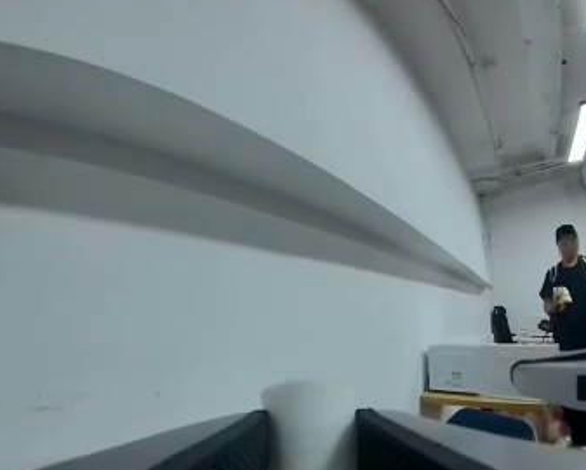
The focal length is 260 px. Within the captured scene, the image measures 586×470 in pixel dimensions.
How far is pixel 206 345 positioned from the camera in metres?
0.44

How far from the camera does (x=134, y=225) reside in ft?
1.35

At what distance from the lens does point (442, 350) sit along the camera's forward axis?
43.14 inches

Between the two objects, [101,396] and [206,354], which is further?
[206,354]

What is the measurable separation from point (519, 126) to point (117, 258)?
155.87 inches

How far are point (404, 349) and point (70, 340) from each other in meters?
1.15

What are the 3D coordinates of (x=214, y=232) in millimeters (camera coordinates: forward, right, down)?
(518, -156, -8)

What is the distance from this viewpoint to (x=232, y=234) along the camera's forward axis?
1.796 feet

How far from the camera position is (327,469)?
7.3cm

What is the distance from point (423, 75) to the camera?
6.518 ft

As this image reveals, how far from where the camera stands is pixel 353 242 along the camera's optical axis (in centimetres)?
88.6

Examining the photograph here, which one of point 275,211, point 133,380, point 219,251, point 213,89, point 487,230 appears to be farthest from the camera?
point 487,230

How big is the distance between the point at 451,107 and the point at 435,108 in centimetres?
17.9

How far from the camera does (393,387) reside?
35.02 inches

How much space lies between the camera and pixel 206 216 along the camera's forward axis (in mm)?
513

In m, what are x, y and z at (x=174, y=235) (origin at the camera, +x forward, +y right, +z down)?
(0.458, -0.214, -0.003)

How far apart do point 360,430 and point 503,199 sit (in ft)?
16.59

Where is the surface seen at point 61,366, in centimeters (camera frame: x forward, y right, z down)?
(27.2, -33.3, 16.9)

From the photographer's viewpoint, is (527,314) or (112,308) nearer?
(112,308)

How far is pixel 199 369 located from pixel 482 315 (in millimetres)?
3925

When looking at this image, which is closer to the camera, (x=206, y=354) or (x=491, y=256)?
(x=206, y=354)

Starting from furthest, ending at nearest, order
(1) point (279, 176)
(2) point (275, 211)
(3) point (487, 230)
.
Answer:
(3) point (487, 230)
(2) point (275, 211)
(1) point (279, 176)

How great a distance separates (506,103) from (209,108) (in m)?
3.33
